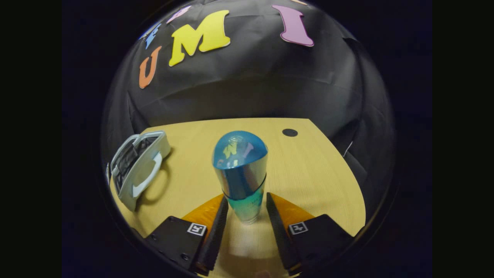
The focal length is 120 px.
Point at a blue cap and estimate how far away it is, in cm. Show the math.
Position in the image: (241, 150)
Endpoints: (212, 163), (265, 166)
Apparent span = √((265 - 212)² + (166 - 163)²) = 53 px
Physical span ≈ 3.5 cm
Distance = focal length × physical span / apparent span = 120 × 3.5 / 53 = 7.9 cm
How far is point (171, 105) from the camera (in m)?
0.519
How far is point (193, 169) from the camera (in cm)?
26.3
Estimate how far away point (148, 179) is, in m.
0.155
